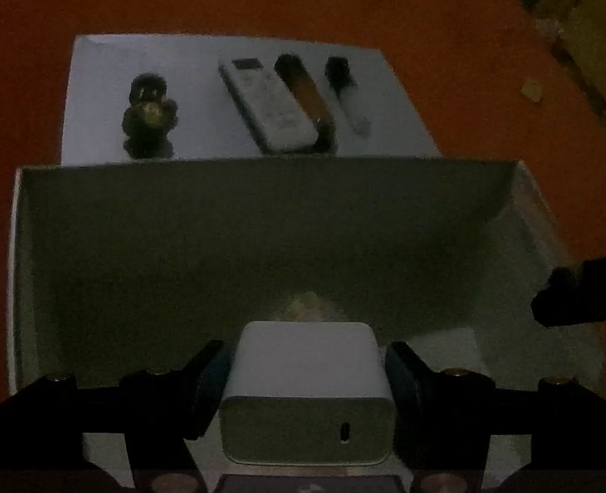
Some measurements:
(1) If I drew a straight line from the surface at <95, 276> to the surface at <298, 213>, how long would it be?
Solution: 0.15 m
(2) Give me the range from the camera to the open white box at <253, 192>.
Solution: 0.27 m
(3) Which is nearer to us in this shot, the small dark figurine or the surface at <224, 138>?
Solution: The small dark figurine
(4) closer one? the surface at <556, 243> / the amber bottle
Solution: The surface at <556, 243>
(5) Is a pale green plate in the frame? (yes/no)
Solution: No
